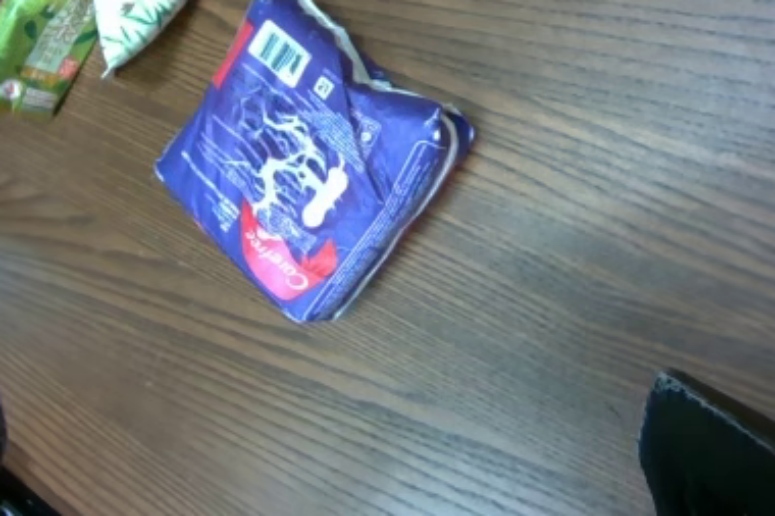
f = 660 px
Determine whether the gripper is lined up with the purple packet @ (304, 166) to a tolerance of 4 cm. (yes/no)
no
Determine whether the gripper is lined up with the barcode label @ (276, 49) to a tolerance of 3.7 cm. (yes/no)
yes
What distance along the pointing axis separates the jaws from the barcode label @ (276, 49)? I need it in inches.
Roughly 9.6 in.
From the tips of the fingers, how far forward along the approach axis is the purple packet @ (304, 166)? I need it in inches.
8.2 in from the fingertips.
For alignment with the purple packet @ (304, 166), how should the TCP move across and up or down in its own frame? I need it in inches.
Shift 0.3 in left and 2.3 in down.
